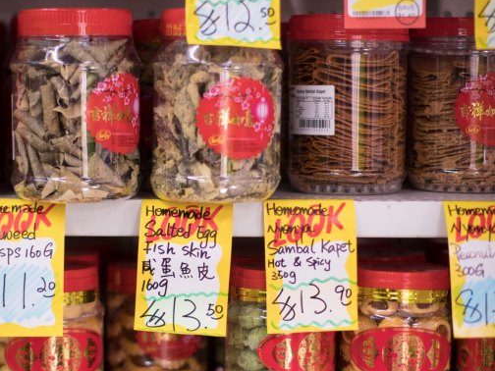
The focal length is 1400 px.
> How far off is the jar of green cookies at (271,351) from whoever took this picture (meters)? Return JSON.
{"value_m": 1.24}
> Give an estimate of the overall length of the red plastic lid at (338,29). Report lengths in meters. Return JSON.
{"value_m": 0.10}
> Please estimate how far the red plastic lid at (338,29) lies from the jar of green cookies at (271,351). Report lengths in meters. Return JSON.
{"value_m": 0.29}
